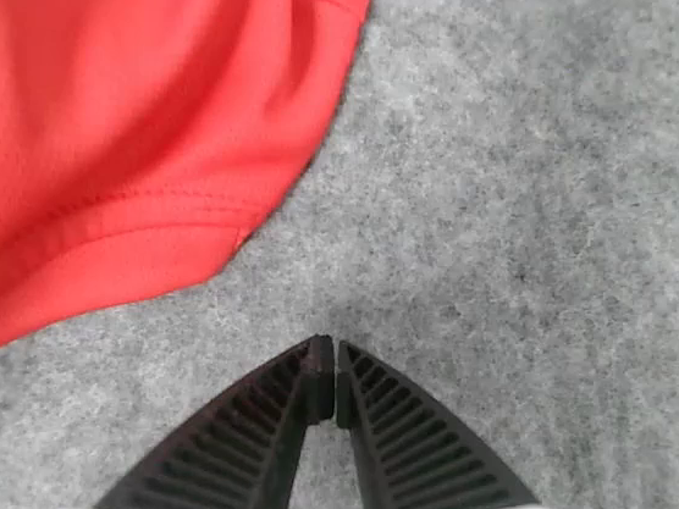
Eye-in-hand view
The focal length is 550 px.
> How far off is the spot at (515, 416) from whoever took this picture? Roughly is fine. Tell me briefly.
0.13 meters, roughly.
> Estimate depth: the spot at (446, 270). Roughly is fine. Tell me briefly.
0.14 meters.
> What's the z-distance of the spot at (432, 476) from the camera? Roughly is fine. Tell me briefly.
Around 0.08 meters.
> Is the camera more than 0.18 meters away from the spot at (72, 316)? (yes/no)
no
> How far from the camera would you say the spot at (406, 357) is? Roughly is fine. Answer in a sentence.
It's 0.13 meters away.
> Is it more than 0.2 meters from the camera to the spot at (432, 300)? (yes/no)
no
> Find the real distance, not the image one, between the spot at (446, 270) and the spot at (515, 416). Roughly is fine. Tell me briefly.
Roughly 0.04 meters.
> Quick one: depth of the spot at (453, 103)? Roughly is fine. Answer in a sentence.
I'd say 0.14 meters.
